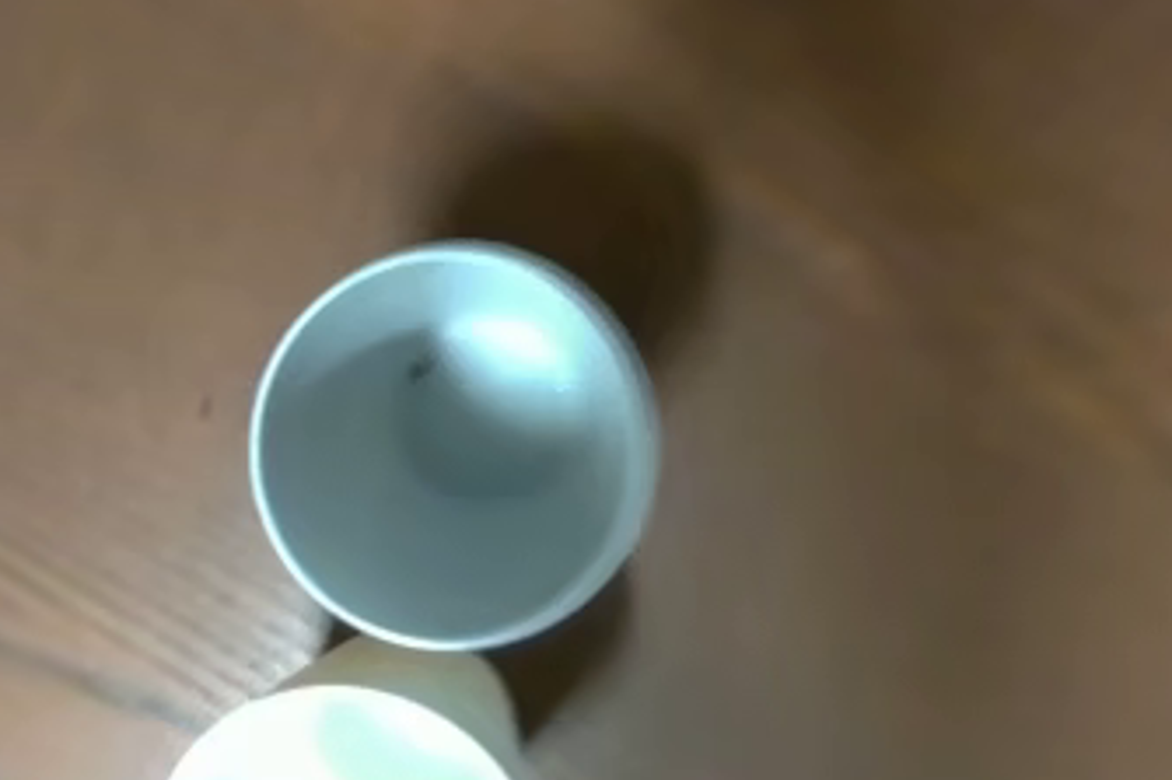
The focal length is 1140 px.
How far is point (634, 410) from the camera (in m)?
0.226
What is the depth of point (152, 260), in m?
0.297
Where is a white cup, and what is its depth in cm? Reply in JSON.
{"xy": [453, 431], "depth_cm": 29.7}
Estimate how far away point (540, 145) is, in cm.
29.0
